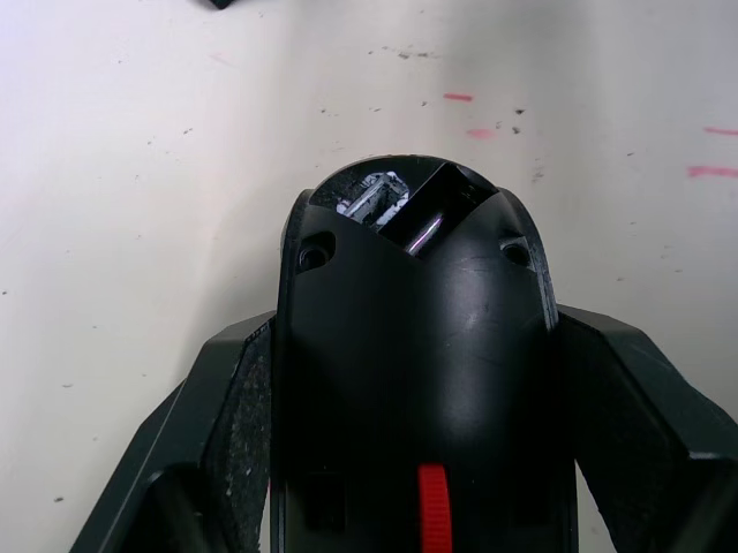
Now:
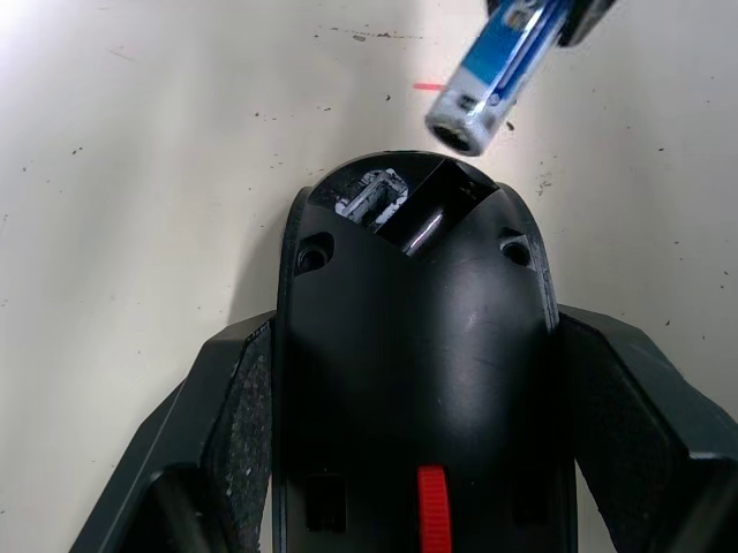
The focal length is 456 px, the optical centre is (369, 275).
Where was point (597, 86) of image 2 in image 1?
[588, 103]
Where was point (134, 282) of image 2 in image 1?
[230, 226]
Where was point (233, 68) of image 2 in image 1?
[306, 74]
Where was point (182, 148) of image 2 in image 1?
[266, 132]
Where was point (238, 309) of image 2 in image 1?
hidden
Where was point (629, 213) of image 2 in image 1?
[601, 201]
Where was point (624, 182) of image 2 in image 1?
[600, 177]
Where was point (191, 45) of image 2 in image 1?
[275, 54]
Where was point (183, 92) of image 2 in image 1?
[268, 90]
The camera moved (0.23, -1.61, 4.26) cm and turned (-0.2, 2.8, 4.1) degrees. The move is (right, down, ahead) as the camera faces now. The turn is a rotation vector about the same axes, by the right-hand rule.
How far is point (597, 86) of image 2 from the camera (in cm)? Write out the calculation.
In image 1: (588, 103)
Lens distortion: small
With the camera's turn undone = (588, 103) rotated by (0.2, -2.8, -4.1) degrees = (549, 91)
Parallax in x = 549 - 597 = -48 px
Pixels from centre = 549 - 369 = 180 px
Depth = (focal length * move right - pixels from centre * move ahead) / parallax = (456 * 0.23 - 180 * 4.26) / (-48) = (104.88 - 766.8) / (-48) = -661.92 / (-48) = 13.8 cm
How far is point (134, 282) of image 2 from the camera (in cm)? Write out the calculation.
In image 1: (230, 226)
Lens distortion: small
With the camera's turn undone = (230, 226) rotated by (0.2, -2.8, -4.1) degrees = (202, 235)
Parallax in x = 202 - 134 = 68 px
Pixels from centre = 202 - 369 = -167 px
Depth = (focal length * move right - pixels from centre * move ahead) / parallax = (456 * 0.23 - (-167) * 4.26) / 68 = (104.88 - (-711.42)) / 68 = 816.3 / 68 = 12.0 cm
